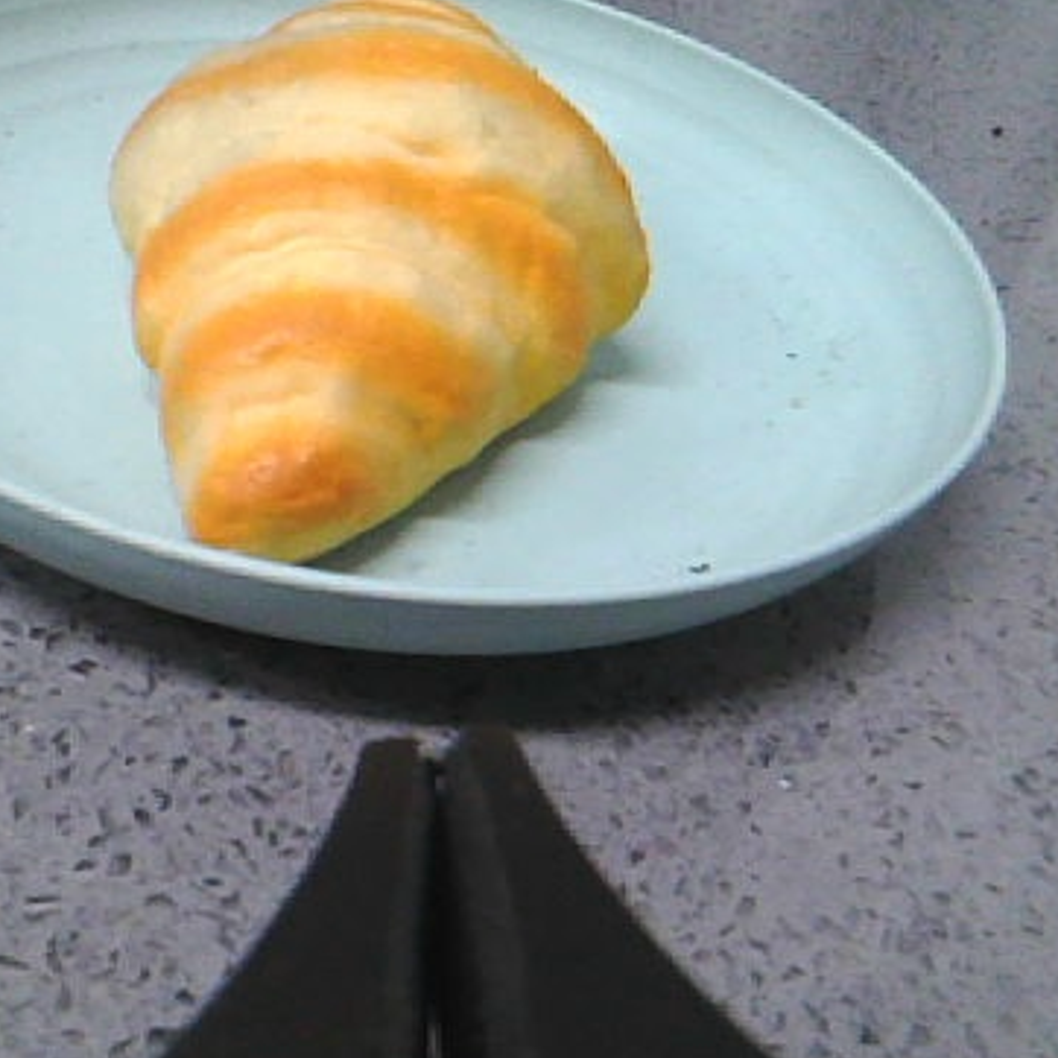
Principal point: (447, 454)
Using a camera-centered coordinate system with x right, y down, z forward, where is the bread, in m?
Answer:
(-0.009, -0.031, 0.196)
